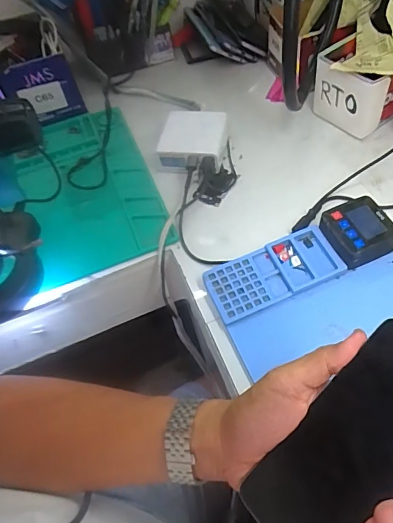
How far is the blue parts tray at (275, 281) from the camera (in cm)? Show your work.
Edges: (211, 300), (331, 247)
Physical size ≈ 14.8 cm
Size in the image = √((331 − 211)² + (300 − 247)²) = 131 px
Focal length ≈ 420 px
Depth = focal length × physical size / size in the image = 420 × 14.8 / 131 = 47.5 cm
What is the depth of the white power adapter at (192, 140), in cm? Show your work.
Edges: (158, 139), (227, 139)
Physical size ≈ 9.8 cm
Size in the image = 227 − 158 = 69 px
Depth = focal length × physical size / size in the image = 420 × 9.8 / 69 = 59.7 cm
